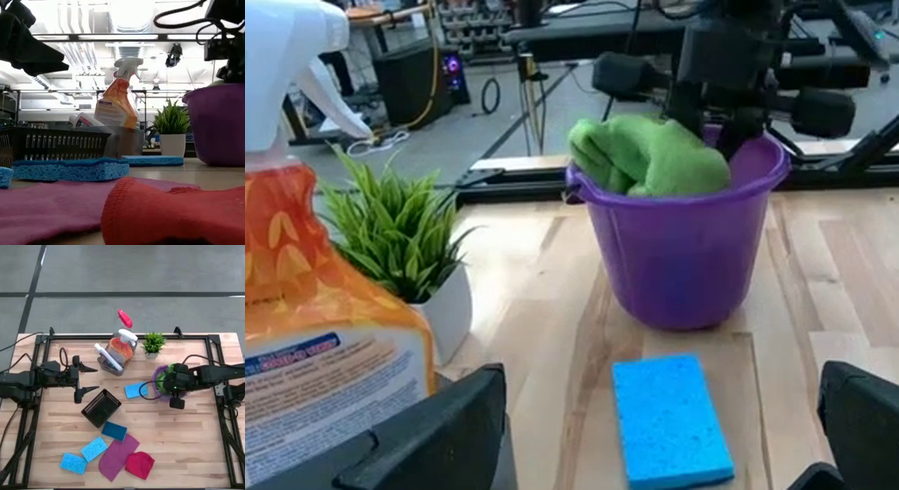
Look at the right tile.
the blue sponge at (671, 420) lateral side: right
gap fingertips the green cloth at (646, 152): 28.2 cm
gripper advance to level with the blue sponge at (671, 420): 18.8 cm
